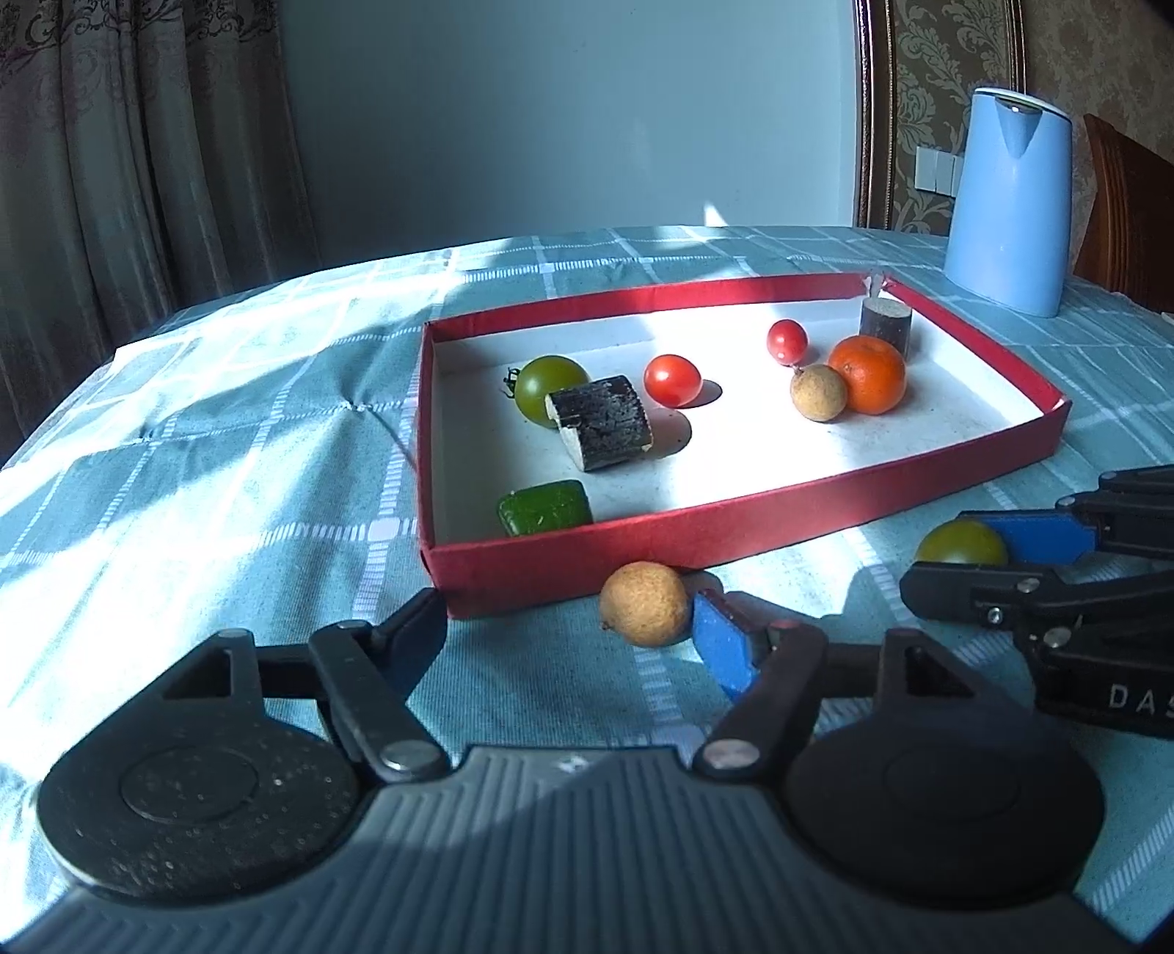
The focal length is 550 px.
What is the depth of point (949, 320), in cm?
28.1
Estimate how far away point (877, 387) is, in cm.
23.8
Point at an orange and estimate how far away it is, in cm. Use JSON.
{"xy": [866, 362], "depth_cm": 24.0}
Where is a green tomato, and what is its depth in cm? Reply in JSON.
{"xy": [552, 372], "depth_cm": 23.7}
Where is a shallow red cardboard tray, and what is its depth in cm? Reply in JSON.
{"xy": [486, 571], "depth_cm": 15.6}
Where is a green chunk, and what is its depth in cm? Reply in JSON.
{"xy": [556, 505], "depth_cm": 16.8}
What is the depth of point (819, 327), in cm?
33.5
